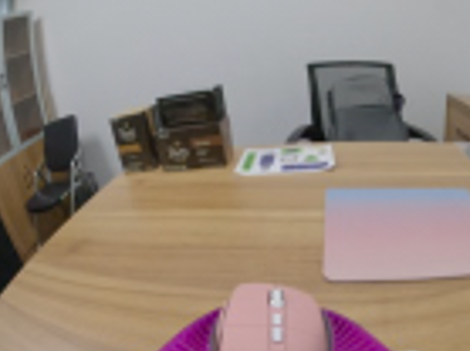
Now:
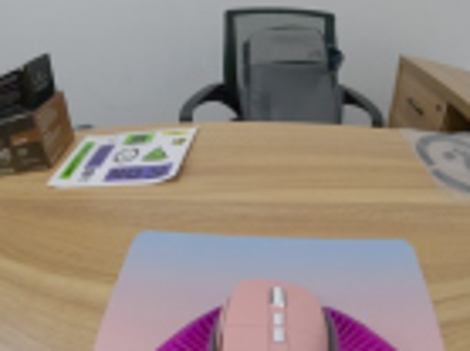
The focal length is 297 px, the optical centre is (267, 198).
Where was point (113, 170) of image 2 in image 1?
[284, 165]
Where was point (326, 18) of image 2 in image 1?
[386, 67]
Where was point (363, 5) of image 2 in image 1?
[412, 52]
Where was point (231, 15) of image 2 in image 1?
[312, 67]
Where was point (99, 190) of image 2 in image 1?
[281, 175]
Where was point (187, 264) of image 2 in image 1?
[361, 199]
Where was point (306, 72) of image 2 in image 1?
[378, 113]
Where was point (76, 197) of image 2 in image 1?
[264, 178]
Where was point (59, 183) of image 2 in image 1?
[243, 172]
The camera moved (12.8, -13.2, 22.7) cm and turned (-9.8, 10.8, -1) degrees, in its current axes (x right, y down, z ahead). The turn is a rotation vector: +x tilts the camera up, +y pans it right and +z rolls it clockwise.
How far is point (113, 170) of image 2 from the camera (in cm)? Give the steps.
In image 1: (284, 165)
Lens distortion: too large to triangulate
Depth by eye ≈ 35.2 cm
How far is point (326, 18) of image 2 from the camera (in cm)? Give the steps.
In image 1: (386, 67)
Lens distortion: too large to triangulate
Depth by eye ≈ 98.0 cm
